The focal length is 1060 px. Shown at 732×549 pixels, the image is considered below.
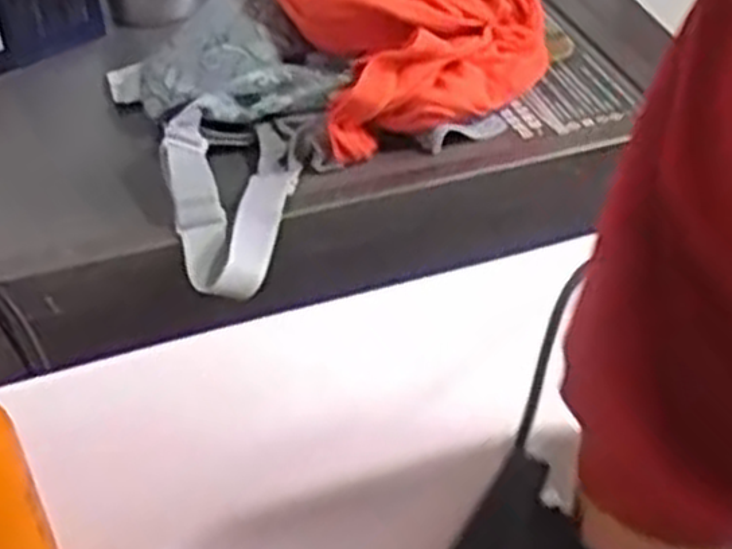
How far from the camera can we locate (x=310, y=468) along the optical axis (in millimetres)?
534

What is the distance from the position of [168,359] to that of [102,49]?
341mm

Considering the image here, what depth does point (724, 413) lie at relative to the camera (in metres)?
0.344

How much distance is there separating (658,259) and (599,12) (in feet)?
2.968

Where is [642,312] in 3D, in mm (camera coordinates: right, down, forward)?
(90, 12, 345)

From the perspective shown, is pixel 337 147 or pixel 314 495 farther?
pixel 337 147

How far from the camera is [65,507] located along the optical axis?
51.2 centimetres

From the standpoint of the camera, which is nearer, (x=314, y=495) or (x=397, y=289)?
(x=314, y=495)

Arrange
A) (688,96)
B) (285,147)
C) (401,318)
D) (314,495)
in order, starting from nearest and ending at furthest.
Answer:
1. (688,96)
2. (314,495)
3. (401,318)
4. (285,147)

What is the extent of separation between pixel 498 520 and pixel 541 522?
1.6cm

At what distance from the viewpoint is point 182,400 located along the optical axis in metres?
0.552

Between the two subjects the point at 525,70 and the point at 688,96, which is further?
the point at 525,70

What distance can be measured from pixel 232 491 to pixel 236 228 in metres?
0.150

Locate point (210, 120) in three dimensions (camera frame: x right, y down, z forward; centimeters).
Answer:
(-9.4, -9.4, 64.3)

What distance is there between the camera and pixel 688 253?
0.341 m

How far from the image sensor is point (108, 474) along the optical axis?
526 millimetres

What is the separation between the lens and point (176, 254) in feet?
1.956

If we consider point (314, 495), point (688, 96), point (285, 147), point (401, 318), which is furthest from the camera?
point (285, 147)

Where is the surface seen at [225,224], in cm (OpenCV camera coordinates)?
(-7.9, -2.9, 60.1)

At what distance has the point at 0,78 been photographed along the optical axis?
762 mm

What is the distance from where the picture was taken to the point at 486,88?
652 millimetres

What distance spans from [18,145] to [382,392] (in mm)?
369

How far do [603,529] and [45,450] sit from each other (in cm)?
27.9
